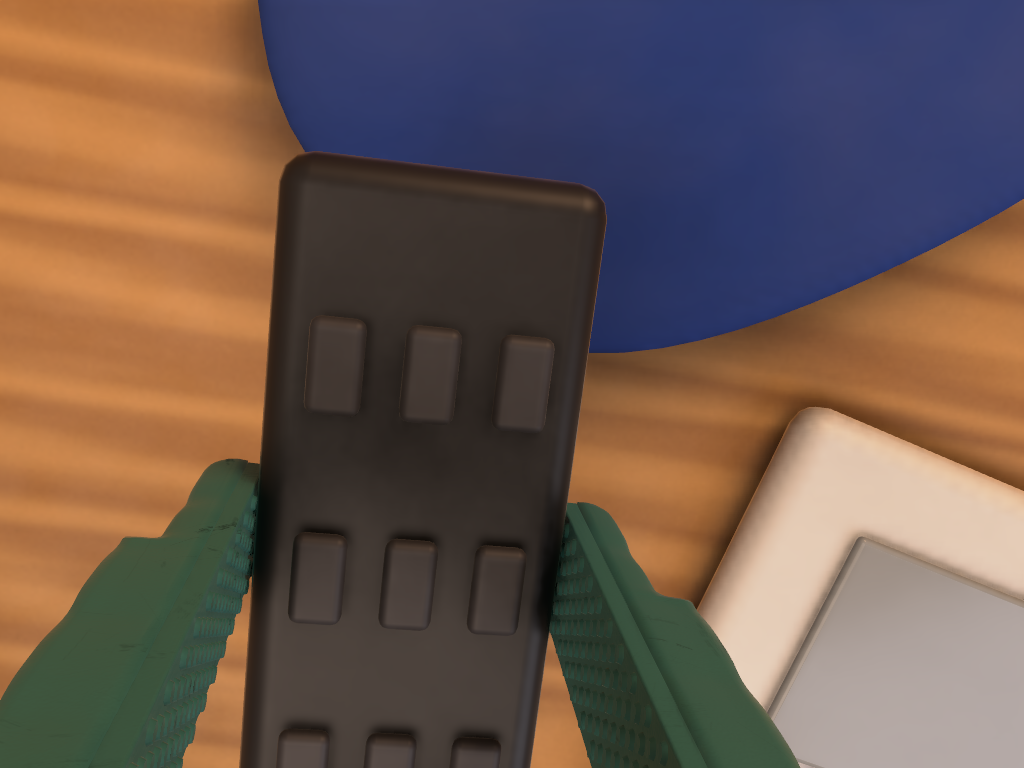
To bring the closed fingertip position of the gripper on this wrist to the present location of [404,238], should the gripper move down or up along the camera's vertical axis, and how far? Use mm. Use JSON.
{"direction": "up", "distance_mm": 58}

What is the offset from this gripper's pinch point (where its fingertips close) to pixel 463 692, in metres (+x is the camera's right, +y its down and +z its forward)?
(0.012, 0.030, -0.010)

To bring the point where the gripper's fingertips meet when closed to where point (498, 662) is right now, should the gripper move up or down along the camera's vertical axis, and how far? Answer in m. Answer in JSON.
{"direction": "down", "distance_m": 0.023}

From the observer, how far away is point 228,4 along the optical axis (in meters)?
0.261

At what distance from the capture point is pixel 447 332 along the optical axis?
0.174 metres

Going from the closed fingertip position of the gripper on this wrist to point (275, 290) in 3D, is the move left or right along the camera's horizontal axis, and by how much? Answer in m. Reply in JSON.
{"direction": "left", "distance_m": 0.021}

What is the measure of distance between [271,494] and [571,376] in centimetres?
6.0

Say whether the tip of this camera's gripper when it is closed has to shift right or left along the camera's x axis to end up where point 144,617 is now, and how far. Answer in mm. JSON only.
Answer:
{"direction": "left", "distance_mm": 26}

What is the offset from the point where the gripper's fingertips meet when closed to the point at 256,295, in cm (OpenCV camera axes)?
(-5.1, -5.7, 7.4)

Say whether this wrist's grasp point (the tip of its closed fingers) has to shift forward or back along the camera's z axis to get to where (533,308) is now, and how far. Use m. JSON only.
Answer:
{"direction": "back", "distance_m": 0.026}

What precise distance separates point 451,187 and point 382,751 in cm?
10.9

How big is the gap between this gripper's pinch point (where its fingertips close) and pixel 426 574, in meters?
0.022

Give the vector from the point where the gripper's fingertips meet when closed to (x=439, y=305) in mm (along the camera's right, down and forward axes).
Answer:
(9, -46, -28)

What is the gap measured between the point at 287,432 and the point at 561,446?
51mm

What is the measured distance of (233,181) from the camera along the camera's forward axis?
0.271m

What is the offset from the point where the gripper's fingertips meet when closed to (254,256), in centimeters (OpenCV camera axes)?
(-5.1, -6.8, 7.1)

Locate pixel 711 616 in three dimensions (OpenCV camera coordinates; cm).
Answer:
(6.1, 7.2, 30.1)

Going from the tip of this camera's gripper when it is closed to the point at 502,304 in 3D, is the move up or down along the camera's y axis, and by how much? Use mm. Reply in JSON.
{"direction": "up", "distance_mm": 46}

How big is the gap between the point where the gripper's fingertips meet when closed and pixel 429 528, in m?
0.020

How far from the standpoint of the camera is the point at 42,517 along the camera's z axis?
0.286 meters
